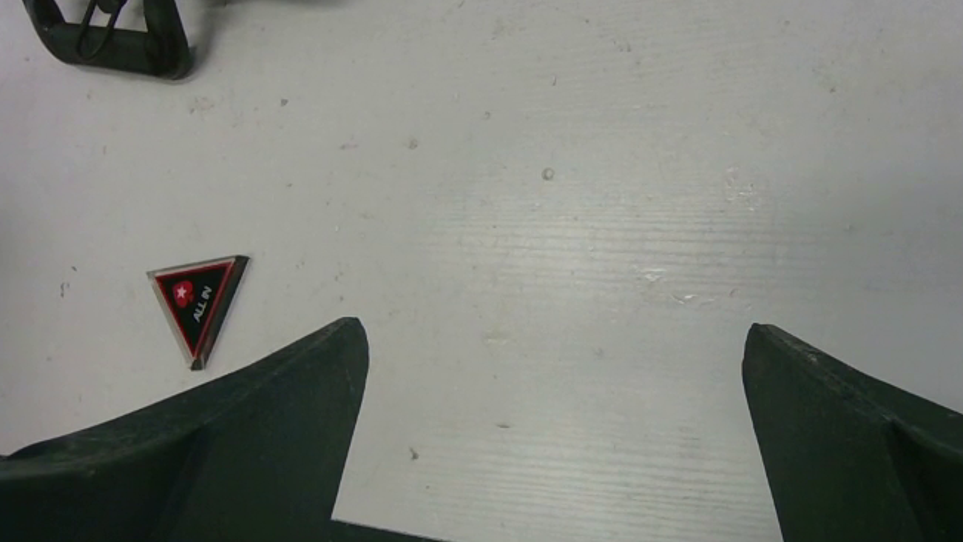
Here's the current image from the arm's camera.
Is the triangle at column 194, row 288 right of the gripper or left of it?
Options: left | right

left

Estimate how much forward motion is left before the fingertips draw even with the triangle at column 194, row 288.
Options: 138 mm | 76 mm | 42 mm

138 mm

